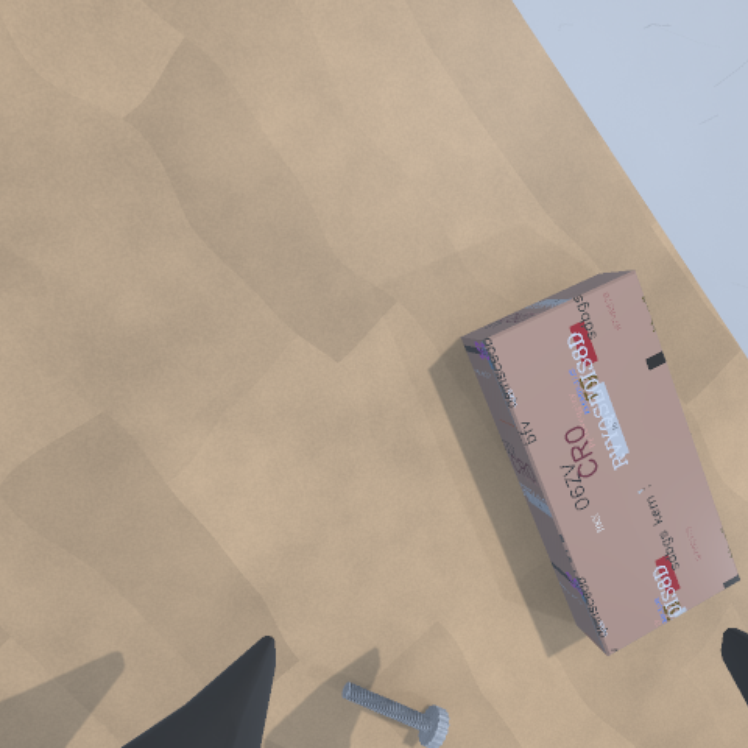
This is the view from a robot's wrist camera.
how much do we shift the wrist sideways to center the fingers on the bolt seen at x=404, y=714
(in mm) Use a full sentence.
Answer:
The left/right displacement of the bolt seen at x=404, y=714 relative to the tool tip is 16mm to the left.
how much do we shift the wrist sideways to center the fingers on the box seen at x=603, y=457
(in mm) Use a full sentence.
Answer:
The left/right displacement of the box seen at x=603, y=457 relative to the tool tip is 43mm to the right.
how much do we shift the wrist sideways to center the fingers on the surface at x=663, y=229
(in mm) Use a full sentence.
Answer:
The left/right displacement of the surface at x=663, y=229 relative to the tool tip is 70mm to the right.
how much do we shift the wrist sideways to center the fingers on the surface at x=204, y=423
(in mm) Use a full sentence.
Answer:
The left/right displacement of the surface at x=204, y=423 relative to the tool tip is 72mm to the left.
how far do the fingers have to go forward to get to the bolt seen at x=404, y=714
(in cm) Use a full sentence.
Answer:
The forward distance from the fingertips along the approach axis to the bolt seen at x=404, y=714 is 6.7cm.
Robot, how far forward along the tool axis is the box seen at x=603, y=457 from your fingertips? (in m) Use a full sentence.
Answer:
Along the gripper's pointing direction, the box seen at x=603, y=457 lies ahead of the fingertips by 0.076m.
